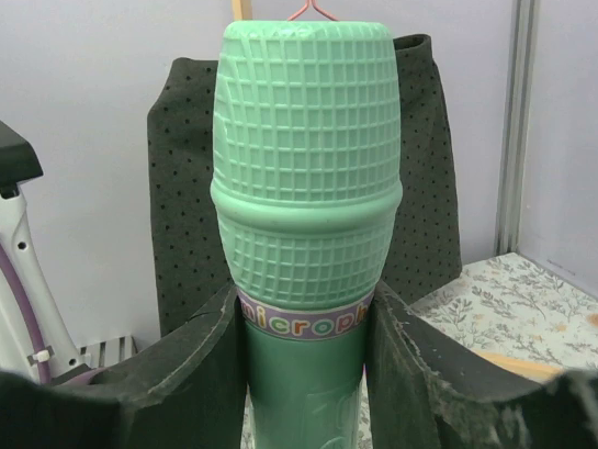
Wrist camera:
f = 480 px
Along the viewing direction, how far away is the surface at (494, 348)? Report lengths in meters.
approximately 0.666 meters

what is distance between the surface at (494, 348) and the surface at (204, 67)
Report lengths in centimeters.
approximately 53.4 centimeters

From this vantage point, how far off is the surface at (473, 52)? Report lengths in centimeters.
approximately 79.3 centimeters

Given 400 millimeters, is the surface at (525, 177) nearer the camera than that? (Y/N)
N

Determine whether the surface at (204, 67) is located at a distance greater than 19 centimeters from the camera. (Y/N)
Y

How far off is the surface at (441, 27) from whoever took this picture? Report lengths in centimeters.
approximately 75.9 centimeters

